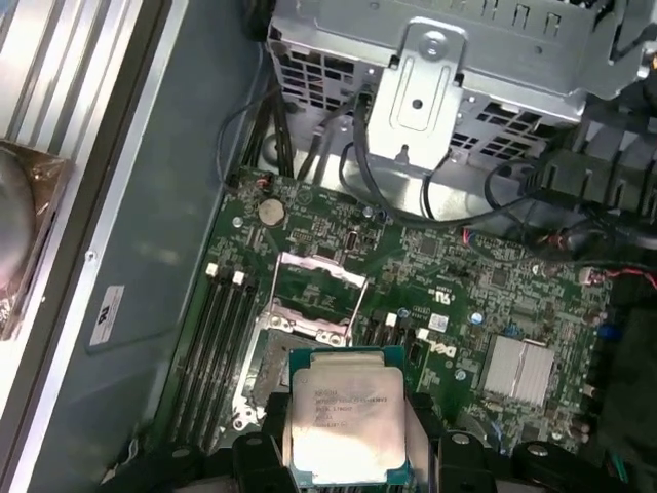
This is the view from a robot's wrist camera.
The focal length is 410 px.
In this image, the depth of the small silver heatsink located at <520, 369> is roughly 29.3 cm.
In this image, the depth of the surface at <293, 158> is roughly 33.4 cm.
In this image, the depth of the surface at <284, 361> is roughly 30.3 cm.
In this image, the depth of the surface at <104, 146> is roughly 16.7 cm.
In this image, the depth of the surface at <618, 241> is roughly 29.7 cm.
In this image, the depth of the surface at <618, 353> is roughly 28.1 cm.
